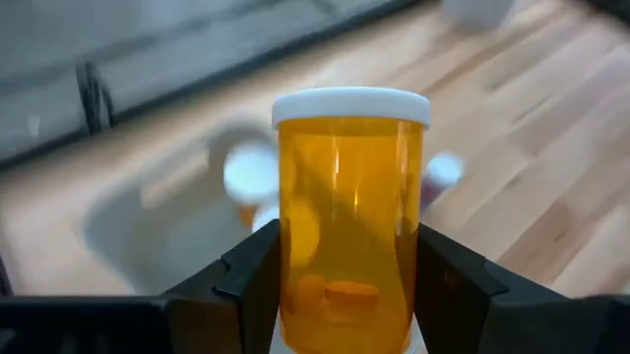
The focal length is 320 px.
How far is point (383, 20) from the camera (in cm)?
46.9
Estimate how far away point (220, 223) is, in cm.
28.8
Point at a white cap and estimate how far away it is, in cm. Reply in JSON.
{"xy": [384, 102], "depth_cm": 7.3}
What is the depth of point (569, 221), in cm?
32.9
